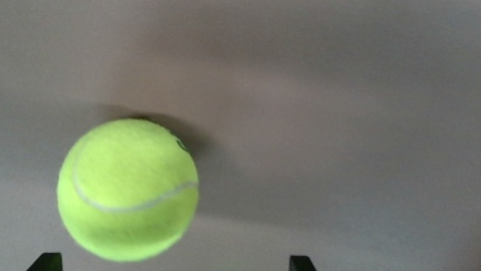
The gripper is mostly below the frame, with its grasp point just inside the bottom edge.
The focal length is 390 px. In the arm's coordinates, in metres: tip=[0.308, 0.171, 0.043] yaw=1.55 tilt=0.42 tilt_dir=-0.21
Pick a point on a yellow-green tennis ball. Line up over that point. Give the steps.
Yellow-green tennis ball: pixel (128, 189)
Going straight down, the gripper lands at: (192, 174)
Error right in the image: about -0.018 m
Error up in the image: about 0.038 m (measured parallel to the ground, though from here the point appears below the landing spot)
Image right, in the arm's axes = (cos(yaw), sin(yaw)) = (cos(1.55), sin(1.55)) = (0.021, 1.000)
Image up, in the arm's axes = (-sin(yaw), cos(yaw)) = (-1.000, 0.021)
Move = error right * image right + error up * image up = -0.018 * (0.021, 1.000) + 0.038 * (-1.000, 0.021) = (-0.038, -0.017) m
Goal = tip + move = (0.308, 0.171) + (-0.038, -0.017) = (0.270, 0.154) m
Length of the move = sqrt((-0.038)^2 + (-0.017)^2) = 0.042 m
Lined up before moving (within 0.02 m)? 0.042 >= 0.02, so no
